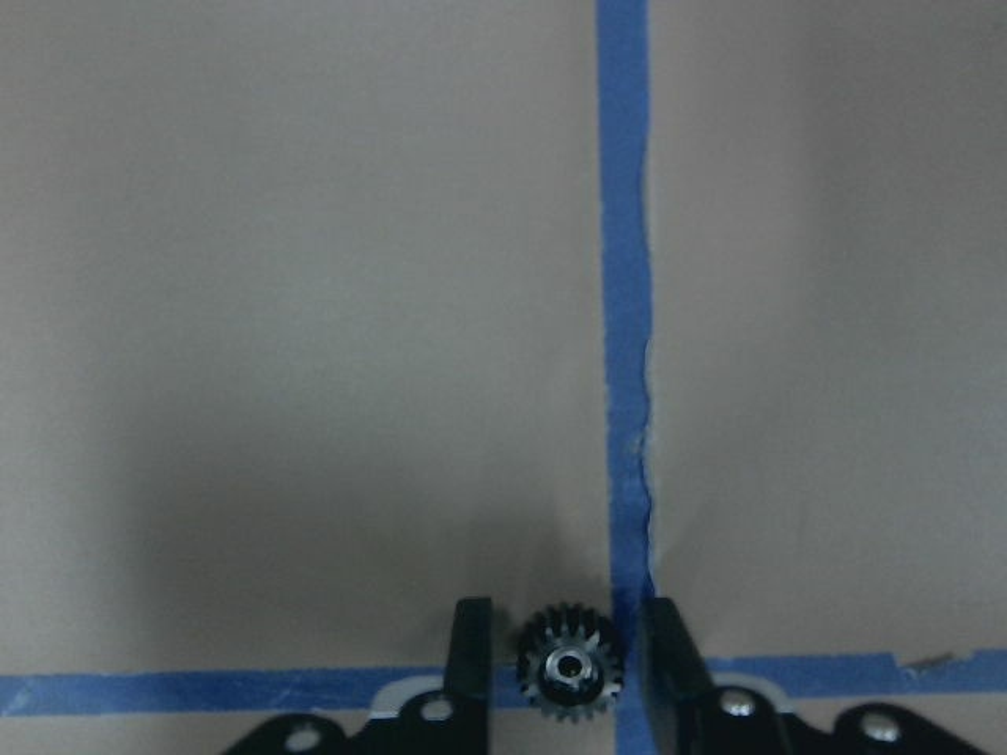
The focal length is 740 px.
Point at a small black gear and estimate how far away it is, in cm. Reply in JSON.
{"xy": [568, 645], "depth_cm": 15.0}
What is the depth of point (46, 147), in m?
0.145
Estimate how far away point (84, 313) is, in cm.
15.2
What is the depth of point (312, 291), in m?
0.149
